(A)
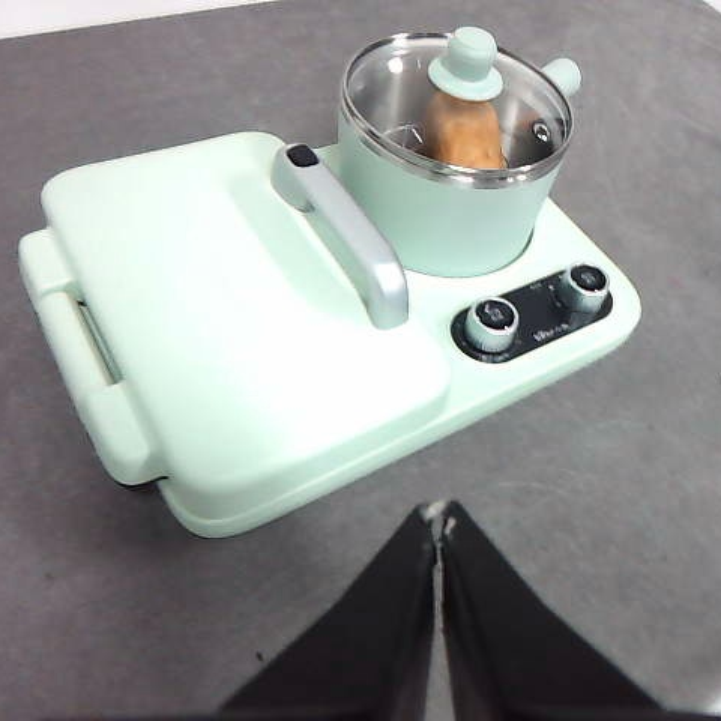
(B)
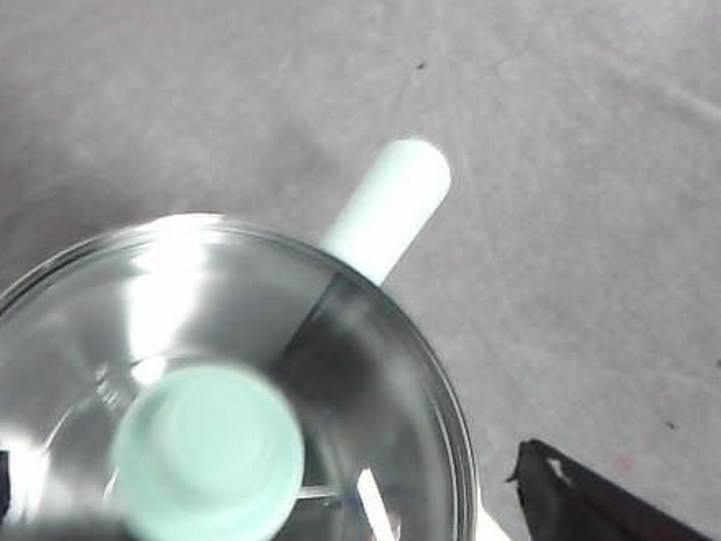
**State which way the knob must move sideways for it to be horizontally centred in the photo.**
Right.

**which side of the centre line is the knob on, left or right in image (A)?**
Right.

